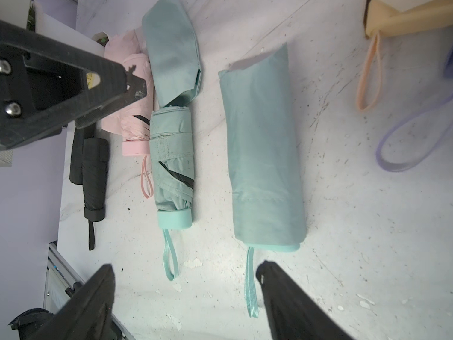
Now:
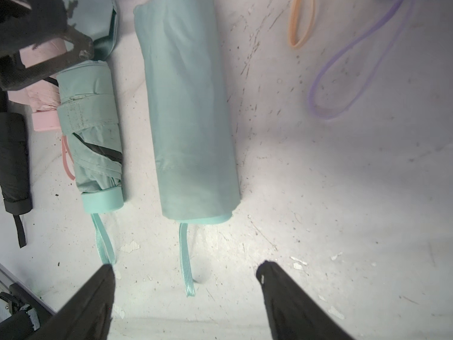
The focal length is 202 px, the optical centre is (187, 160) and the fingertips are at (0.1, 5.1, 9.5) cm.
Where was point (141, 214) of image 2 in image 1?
[206, 235]
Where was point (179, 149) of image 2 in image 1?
[257, 185]
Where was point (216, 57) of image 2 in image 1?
[291, 114]
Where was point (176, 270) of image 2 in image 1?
[237, 291]
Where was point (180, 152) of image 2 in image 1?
[257, 187]
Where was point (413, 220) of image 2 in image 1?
out of view
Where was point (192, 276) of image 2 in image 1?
[256, 298]
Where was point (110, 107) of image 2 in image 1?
[189, 142]
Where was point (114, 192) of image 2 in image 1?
[186, 213]
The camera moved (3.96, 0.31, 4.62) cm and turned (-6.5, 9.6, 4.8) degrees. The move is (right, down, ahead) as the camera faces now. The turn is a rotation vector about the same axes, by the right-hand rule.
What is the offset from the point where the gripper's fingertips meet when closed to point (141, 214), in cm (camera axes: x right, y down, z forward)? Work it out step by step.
In image 1: (206, 235)
Lens distortion: small
Without the rotation = (206, 235) rotated by (6.5, -9.6, -4.8) degrees = (177, 209)
Parallax in x = 177 - 141 = 36 px
Pixels from centre = 177 - 187 = -10 px
Depth = (focal length * move right - pixels from centre * move ahead) / parallax = (202 * 3.96 - (-10) * 4.62) / 36 = (799.92 - (-46.2)) / 36 = 846.12 / 36 = 23.5 cm
Right of the camera: about -5.3 cm
Down from the camera: about 5.8 cm
From the fingertips = (right, down, depth) - fingertips = (-5.3, 5.8, 23.5) - (0.1, 5.1, 9.5) = (-5.4, 0.7, 14.0) cm
Would closing now pinch that exact spot? no
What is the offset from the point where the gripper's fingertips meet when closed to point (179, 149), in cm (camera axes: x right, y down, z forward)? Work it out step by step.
In image 1: (257, 185)
Lens distortion: small
Without the rotation = (257, 185) rotated by (6.5, -9.6, -4.8) degrees = (221, 157)
Parallax in x = 221 - 179 = 42 px
Pixels from centre = 221 - 187 = 34 px
Depth = (focal length * move right - pixels from centre * move ahead) / parallax = (202 * 3.96 - 34 * 4.62) / 42 = (799.92 - 157.08) / 42 = 642.84 / 42 = 15.3 cm
Right of the camera = (x - centre x) * depth / focal length = (179 - 187) * 15.3 / 202 = -0.6 cm
Down from the camera = (y - centre y) * depth / focal length = (149 - 160) * 15.3 / 202 = -0.8 cm
From the fingertips = (right, down, depth) - fingertips = (-0.6, -0.8, 15.3) - (0.1, 5.1, 9.5) = (-0.7, -5.9, 5.8) cm
Would closing now pinch that exact spot? no
